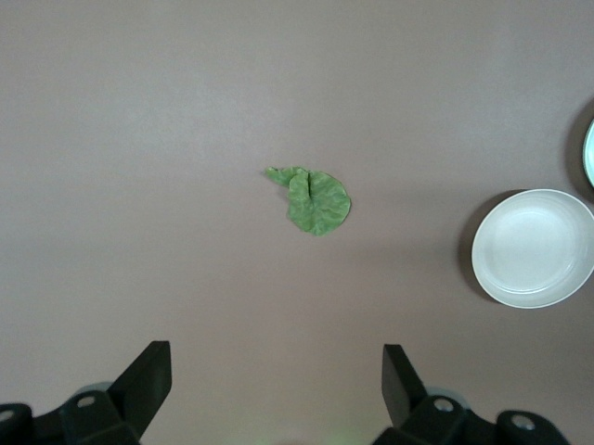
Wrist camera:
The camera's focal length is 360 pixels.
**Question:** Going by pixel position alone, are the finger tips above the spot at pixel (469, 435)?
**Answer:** Yes.

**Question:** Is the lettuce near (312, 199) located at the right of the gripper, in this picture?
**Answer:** Yes.

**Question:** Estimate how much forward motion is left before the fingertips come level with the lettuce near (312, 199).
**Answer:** 43.6 centimeters.

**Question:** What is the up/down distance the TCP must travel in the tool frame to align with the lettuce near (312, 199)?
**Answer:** 6.8 centimeters up.

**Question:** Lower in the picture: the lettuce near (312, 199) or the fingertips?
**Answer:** The fingertips.

